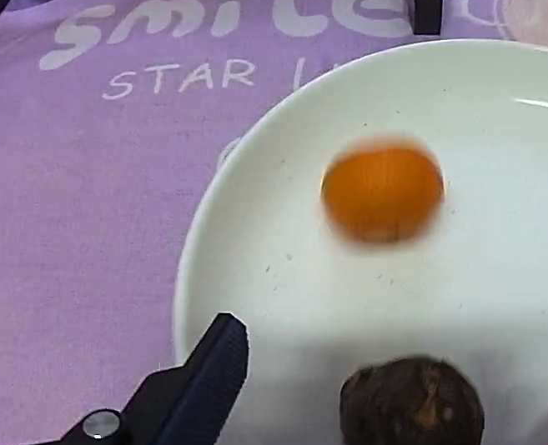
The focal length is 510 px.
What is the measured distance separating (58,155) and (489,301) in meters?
0.218

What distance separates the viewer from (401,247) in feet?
0.651

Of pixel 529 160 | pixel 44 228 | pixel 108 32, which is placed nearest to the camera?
pixel 529 160

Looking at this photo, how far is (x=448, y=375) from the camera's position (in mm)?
144

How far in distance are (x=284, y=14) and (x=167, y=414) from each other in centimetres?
25.8

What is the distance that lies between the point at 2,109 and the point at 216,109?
14.8 cm

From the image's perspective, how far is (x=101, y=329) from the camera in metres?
0.200

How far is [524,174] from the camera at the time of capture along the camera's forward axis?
206 millimetres

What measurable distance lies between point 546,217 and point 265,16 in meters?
0.197

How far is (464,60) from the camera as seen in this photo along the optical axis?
222 millimetres

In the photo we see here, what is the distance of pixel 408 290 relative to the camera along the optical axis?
0.617 ft

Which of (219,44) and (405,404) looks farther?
(219,44)

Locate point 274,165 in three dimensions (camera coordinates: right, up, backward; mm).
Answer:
(0, 23, -207)

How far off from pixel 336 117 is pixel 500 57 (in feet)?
0.285

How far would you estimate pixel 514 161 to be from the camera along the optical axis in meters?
0.210

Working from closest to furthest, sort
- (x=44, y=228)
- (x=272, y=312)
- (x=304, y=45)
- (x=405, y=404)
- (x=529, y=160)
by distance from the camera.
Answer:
(x=405, y=404) → (x=272, y=312) → (x=529, y=160) → (x=44, y=228) → (x=304, y=45)

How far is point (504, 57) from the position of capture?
21.9 centimetres

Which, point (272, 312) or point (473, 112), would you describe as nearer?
point (272, 312)

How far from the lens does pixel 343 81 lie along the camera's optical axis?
0.218m

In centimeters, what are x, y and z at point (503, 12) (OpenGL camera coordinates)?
(13.7, 13.1, -27.5)

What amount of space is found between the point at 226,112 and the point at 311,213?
7.5 cm

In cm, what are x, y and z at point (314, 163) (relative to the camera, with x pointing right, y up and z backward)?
(1.7, 2.5, -21.6)

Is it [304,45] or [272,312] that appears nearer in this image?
[272,312]
